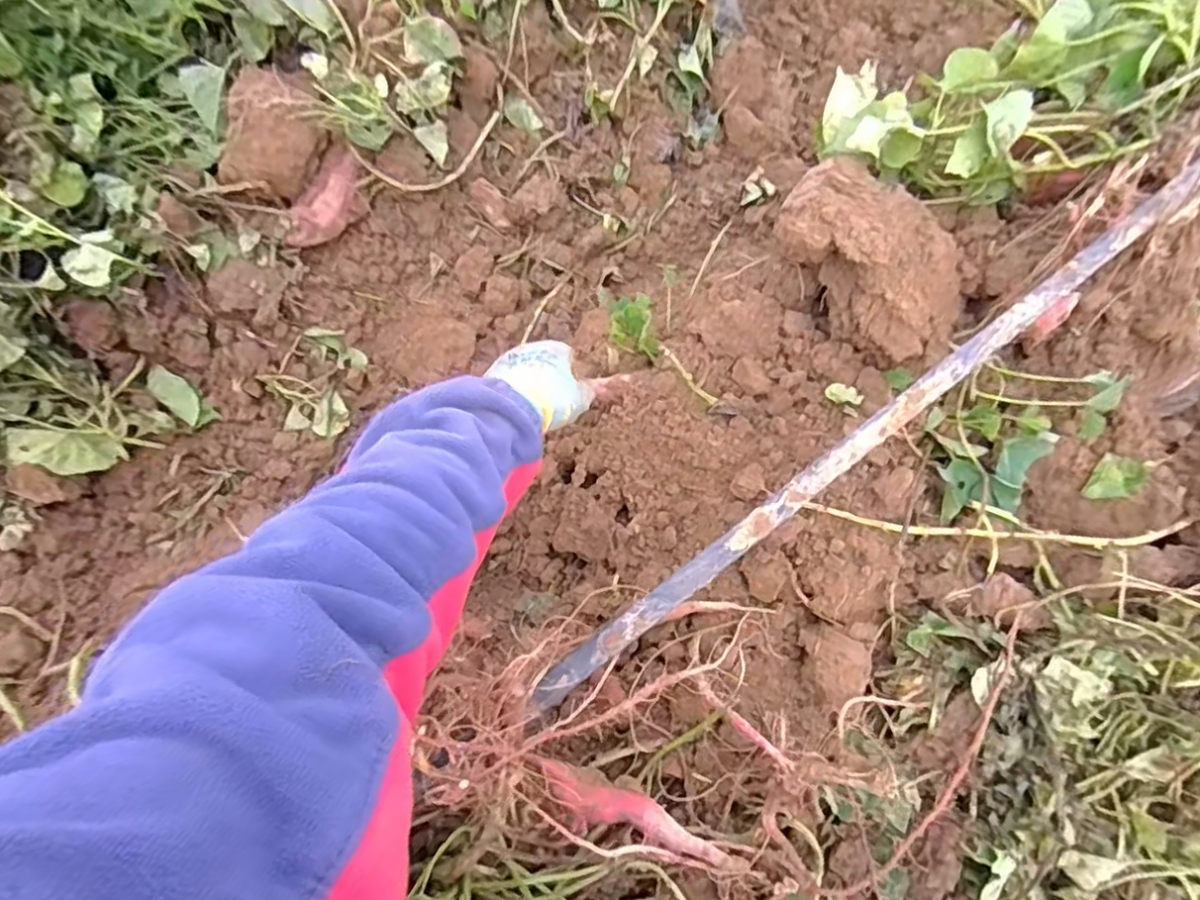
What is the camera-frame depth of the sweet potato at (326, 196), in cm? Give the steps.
Edge pixels: (356, 151), (295, 247)
Actual size across the view ≈ 15.8 cm
Size in pixels = √((356 − 295)² + (247 − 151)²) = 114 px
Focal length ≈ 630 px
Depth = focal length × actual size ÷ size in pixels = 630 × 15.8 ÷ 114 = 87.3 cm
